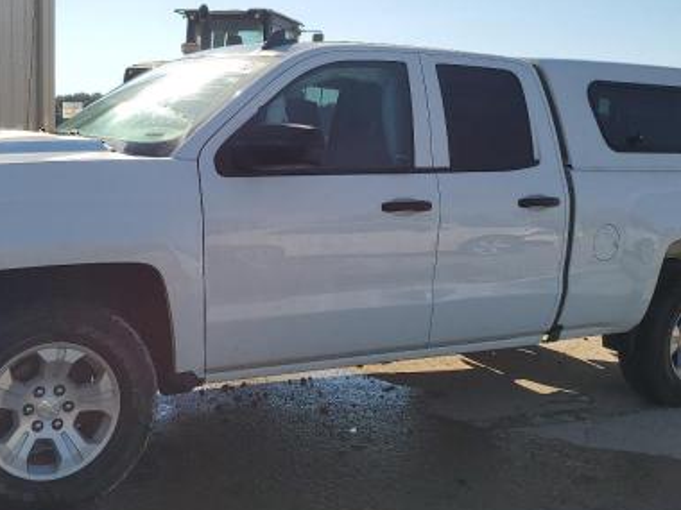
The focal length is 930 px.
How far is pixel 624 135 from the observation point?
5.61 metres

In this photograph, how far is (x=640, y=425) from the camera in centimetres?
564

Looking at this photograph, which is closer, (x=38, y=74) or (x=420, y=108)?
(x=420, y=108)

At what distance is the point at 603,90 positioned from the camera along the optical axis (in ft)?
18.5

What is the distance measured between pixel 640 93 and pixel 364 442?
108 inches

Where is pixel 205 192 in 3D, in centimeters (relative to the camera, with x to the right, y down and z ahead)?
(-58, -27, 397)

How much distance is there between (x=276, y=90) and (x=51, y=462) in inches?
76.2

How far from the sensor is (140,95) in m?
4.94

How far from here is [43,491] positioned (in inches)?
146

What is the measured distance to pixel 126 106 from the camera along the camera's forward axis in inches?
191

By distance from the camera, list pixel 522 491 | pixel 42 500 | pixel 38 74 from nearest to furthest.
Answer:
1. pixel 42 500
2. pixel 522 491
3. pixel 38 74

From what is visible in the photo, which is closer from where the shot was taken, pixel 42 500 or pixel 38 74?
pixel 42 500

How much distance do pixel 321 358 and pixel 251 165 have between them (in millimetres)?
1034

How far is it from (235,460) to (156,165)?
1603mm

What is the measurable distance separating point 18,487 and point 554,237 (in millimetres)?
3042

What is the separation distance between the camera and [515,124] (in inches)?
202

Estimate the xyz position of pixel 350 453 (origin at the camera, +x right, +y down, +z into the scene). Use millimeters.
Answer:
(50, 1036, 4824)

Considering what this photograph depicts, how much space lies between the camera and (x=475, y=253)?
4.82 meters

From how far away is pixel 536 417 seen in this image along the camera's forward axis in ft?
18.6

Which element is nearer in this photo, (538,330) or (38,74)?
(538,330)

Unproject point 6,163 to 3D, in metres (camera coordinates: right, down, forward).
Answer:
(-1.32, -0.36, 3.61)

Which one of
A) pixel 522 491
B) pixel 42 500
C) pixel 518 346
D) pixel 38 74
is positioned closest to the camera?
pixel 42 500

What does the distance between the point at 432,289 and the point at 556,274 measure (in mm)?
870
